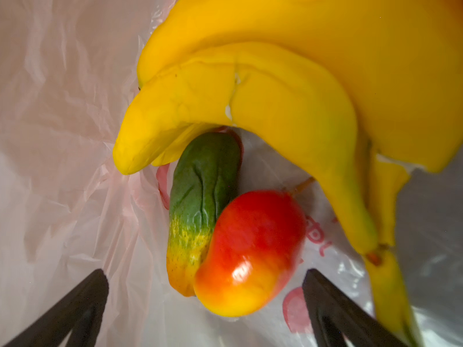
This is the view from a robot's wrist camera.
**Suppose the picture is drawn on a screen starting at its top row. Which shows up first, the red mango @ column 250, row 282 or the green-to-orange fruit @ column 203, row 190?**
The green-to-orange fruit

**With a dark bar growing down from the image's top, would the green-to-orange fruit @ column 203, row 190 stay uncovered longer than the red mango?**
No

